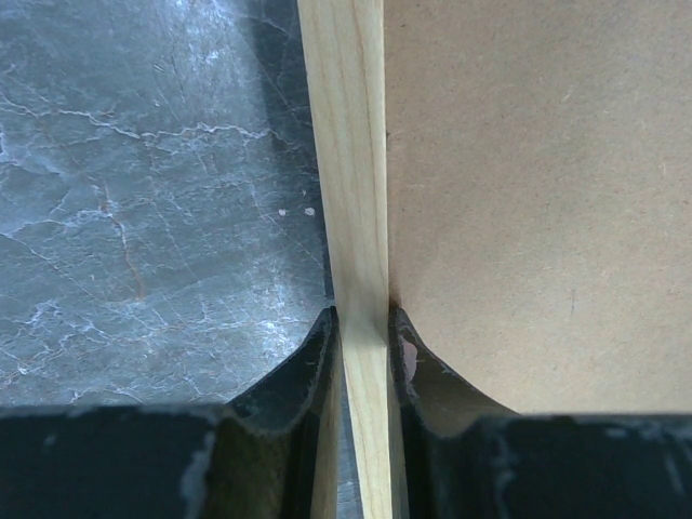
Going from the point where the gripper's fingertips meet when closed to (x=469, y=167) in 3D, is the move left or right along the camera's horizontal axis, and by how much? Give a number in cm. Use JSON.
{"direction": "right", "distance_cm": 2.6}

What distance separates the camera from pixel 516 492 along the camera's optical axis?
3.0cm

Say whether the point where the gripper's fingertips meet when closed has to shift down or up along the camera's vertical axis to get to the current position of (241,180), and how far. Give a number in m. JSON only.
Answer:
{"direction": "up", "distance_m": 0.039}

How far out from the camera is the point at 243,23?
9.7 centimetres

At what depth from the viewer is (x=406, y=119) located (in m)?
0.11

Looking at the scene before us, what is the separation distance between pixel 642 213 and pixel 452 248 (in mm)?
56

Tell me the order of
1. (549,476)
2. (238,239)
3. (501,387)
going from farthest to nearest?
(501,387), (238,239), (549,476)

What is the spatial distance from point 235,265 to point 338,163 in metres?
0.05

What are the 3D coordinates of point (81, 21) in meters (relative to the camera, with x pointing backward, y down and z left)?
(-0.095, -0.048, 0.053)

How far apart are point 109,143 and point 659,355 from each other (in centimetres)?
20.1

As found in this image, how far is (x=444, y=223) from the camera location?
13.0 cm

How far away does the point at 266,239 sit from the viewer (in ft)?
0.44

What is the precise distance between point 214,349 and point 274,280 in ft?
0.13

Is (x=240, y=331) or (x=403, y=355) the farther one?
(x=240, y=331)

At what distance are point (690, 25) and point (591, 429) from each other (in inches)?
4.24

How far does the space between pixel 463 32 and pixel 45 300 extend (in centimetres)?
14.0

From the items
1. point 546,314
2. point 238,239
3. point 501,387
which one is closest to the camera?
point 238,239

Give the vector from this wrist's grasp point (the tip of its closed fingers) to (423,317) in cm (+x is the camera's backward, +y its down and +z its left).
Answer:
(-0.6, 0.0, -2.0)

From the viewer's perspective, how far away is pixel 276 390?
0.08 meters

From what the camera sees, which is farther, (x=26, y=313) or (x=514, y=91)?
(x=26, y=313)

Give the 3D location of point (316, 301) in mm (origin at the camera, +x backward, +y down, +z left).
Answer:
(-154, 14, 9)

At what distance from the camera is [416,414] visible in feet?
0.22

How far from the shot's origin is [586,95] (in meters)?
0.11

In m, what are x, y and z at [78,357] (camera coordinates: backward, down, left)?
(-0.165, 0.034, 0.092)

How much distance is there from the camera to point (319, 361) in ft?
0.32

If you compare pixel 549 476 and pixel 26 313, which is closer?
pixel 549 476

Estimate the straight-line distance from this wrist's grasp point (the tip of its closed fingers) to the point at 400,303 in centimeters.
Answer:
1.3
